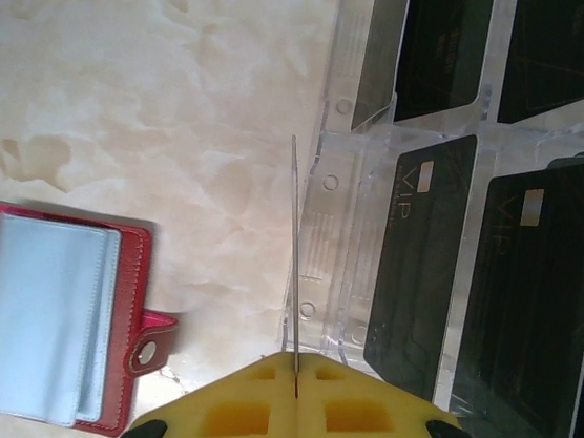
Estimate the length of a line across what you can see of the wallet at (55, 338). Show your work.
Real size ≈ 10.1 cm
Edges: (41, 420), (76, 217)
Apparent size = √((76 - 41)² + (420 - 217)²) = 206 px
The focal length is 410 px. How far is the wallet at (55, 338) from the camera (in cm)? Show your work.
Depth = focal length × real size / apparent size = 410 × 10.1 / 206 = 20.1 cm
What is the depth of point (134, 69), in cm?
21.0
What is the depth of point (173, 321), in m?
0.200
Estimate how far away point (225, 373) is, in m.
0.202
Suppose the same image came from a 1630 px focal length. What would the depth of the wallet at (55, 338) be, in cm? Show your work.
Depth = focal length × real size / apparent size = 1630 × 10.1 / 206 = 79.9 cm
